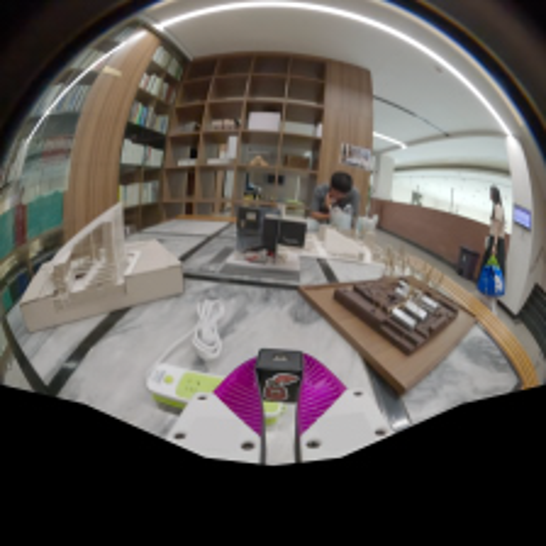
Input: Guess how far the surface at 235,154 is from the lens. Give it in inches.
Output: Its depth is about 98.9in.
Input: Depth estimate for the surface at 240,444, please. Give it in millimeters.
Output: About 60mm from the camera.
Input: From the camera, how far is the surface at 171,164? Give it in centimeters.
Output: About 276.1cm.
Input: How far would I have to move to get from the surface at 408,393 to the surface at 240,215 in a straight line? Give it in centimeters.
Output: roughly 85.9cm
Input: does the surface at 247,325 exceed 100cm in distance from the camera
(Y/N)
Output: N
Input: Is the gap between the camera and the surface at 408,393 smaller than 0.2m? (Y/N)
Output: N
